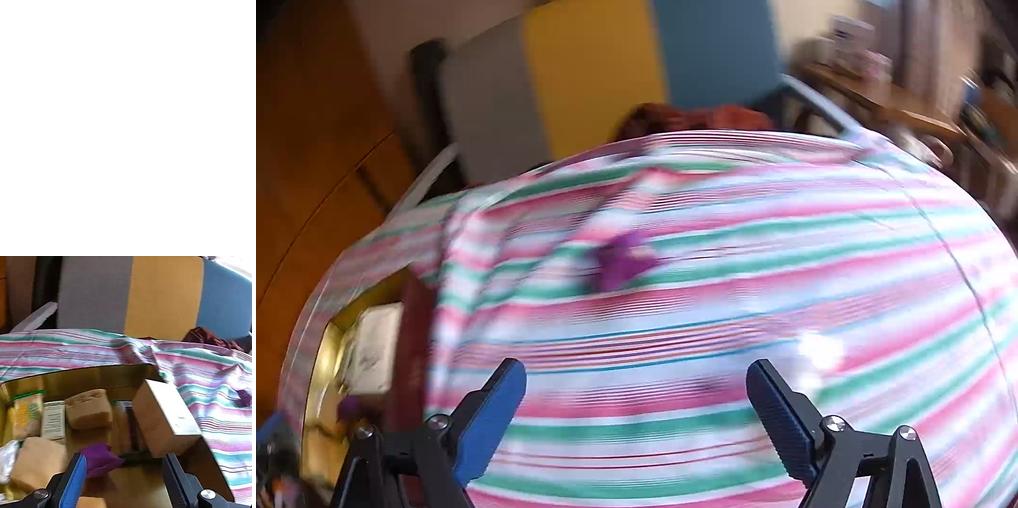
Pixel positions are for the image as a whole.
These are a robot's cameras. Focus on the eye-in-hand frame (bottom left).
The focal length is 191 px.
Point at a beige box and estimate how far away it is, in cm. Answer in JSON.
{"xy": [165, 419], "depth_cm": 21.4}
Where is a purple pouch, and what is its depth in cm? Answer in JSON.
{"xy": [98, 460], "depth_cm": 20.3}
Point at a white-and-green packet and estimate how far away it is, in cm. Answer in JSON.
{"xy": [53, 419], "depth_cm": 24.9}
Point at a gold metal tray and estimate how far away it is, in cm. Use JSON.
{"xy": [82, 376], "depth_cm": 32.0}
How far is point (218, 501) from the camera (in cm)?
6.7
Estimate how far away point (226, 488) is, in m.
0.178
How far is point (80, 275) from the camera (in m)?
0.786
